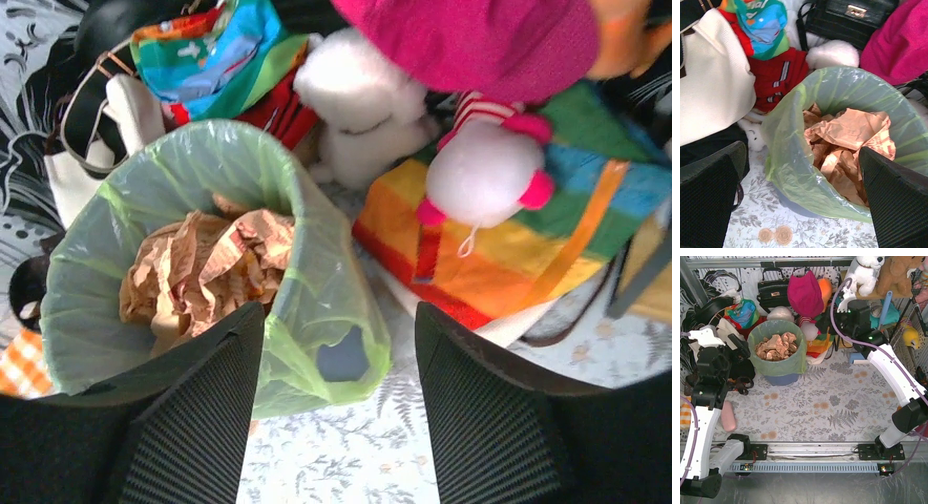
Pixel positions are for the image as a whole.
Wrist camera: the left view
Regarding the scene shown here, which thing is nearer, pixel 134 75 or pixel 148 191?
pixel 148 191

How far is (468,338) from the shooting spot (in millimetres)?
102

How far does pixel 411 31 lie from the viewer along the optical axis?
30.5 centimetres

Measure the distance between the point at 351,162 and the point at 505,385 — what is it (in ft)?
1.572

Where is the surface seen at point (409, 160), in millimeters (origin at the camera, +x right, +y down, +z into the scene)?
(93, -127, 532)

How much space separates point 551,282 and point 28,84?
2.479 ft

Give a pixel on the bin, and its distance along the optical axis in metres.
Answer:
(341, 357), 0.350 metres

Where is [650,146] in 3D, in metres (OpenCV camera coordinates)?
(0.299, -0.107, 0.385)

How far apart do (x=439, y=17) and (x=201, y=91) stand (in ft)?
1.080

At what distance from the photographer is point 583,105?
0.414 meters

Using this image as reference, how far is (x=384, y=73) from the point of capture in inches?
16.48

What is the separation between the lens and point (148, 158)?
370mm

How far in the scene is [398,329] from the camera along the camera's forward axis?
0.498m

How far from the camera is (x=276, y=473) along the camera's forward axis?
19.48 inches

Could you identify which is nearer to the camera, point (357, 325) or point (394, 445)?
point (357, 325)

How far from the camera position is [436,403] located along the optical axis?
0.368 feet

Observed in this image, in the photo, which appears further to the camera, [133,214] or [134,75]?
[134,75]

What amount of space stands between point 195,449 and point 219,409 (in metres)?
0.016
